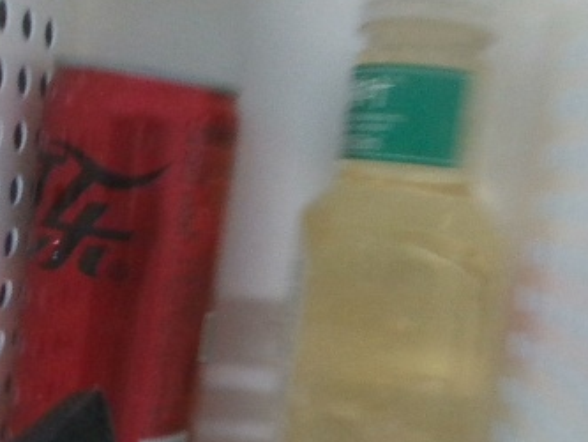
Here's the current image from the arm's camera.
The distance between the lens and the spot at (297, 22) is 26 cm.
The red cola can at (120, 297) lies at a distance from the spot at (555, 149) of about 15 cm.
The segment joining the spot at (316, 62) and the spot at (542, 87) has a length of 8 cm.
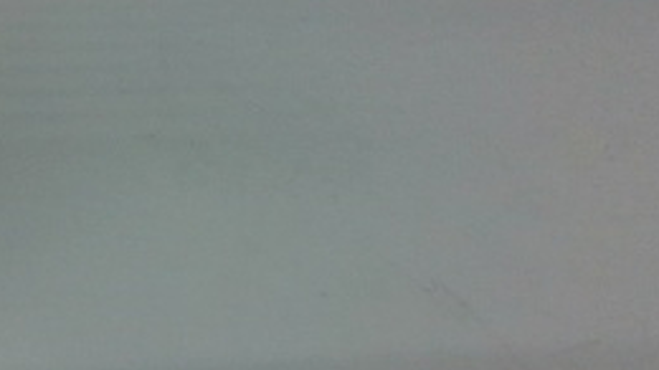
The distance between the lens and the spot at (373, 69) is 45 cm.
The spot at (209, 100) lies at a distance from the spot at (373, 69) of about 7 cm.
The segment joining the spot at (343, 242) and the spot at (176, 41) has a length of 14 cm.
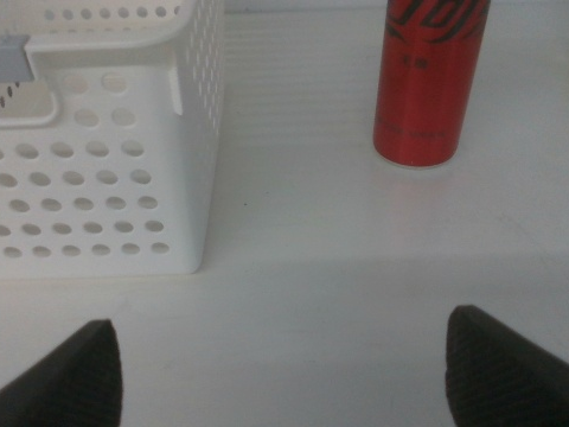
The distance between the lens and the red cola can at (426, 83) is 31 cm.
The dustbin at (95, 202) lies at a distance from the red cola can at (426, 83) of about 19 cm.
The segment joining the spot at (38, 206) and the spot at (359, 134) has a length of 23 cm.
